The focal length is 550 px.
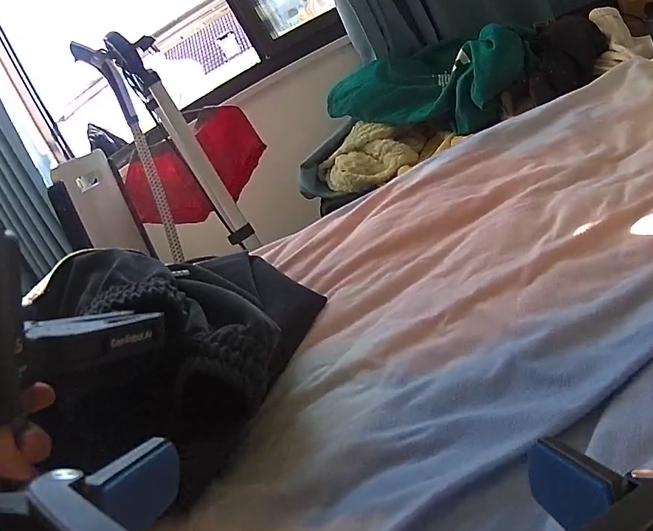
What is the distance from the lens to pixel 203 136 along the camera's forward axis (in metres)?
1.364

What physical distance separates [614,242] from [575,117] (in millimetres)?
243

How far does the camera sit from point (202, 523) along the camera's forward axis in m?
0.281

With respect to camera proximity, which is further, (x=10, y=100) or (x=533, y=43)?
(x=10, y=100)

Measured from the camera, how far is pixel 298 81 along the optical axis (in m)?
1.683

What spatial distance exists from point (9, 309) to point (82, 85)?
1.985 m

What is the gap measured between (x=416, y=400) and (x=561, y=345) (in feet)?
0.284

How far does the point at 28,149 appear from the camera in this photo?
167.5 centimetres

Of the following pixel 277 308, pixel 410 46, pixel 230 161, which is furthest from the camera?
pixel 410 46

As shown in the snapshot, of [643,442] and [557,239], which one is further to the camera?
[557,239]

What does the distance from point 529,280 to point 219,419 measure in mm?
220

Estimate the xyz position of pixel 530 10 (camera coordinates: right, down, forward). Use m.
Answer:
(0.620, -0.810, 1.507)

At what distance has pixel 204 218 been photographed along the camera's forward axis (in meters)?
1.420

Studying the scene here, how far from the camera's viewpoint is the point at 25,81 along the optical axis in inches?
71.35

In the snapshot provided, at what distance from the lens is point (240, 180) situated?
1412 mm

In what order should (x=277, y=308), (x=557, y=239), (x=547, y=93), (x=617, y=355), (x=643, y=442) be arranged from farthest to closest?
(x=547, y=93)
(x=277, y=308)
(x=557, y=239)
(x=617, y=355)
(x=643, y=442)

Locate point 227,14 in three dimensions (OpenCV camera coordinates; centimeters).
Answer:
(-34.9, -87.8, 176.0)

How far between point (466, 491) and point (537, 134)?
1.396ft

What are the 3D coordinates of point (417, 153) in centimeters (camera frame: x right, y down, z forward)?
(23.6, -29.4, 141.0)

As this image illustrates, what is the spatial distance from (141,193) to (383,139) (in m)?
0.656

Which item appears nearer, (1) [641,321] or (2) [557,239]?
(1) [641,321]

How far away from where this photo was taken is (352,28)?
61.70 inches

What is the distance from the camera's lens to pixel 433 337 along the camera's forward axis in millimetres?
350
